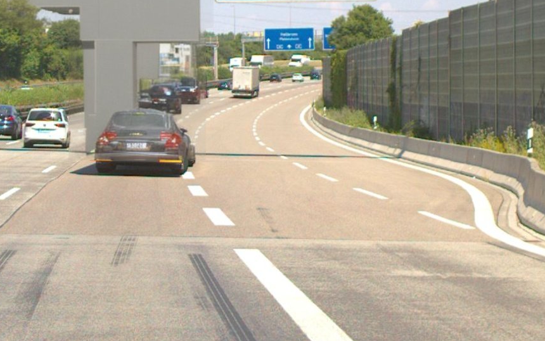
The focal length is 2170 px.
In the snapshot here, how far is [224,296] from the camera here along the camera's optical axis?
19.0 metres

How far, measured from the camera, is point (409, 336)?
52.5 feet

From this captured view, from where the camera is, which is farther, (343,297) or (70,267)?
(70,267)

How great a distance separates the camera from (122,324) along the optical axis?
16.5m

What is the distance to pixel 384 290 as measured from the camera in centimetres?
2010

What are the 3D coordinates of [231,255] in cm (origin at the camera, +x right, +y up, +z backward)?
(-47, -97, -2484)

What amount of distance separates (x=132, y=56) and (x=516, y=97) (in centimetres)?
2249

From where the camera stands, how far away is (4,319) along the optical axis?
661 inches

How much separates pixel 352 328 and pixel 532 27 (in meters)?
55.0

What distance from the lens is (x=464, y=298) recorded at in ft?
64.2

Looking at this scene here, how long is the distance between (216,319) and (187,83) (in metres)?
38.3

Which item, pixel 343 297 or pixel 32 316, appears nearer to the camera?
pixel 32 316

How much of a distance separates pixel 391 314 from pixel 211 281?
3.62 metres

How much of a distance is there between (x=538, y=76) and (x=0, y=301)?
52.7 metres

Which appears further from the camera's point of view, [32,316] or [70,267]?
[70,267]

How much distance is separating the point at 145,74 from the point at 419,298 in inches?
1421

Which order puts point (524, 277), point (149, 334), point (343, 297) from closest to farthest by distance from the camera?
point (149, 334), point (343, 297), point (524, 277)

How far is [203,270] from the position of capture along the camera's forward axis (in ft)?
73.7

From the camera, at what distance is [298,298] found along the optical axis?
1900 centimetres

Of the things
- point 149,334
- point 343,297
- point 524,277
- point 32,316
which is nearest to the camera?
point 149,334

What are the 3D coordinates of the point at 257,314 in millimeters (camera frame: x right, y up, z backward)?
(-121, -1142, -17371)

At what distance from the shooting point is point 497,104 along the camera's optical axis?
78.8 meters

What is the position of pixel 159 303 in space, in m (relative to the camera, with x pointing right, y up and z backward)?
(-0.96, -1.13, -18.41)
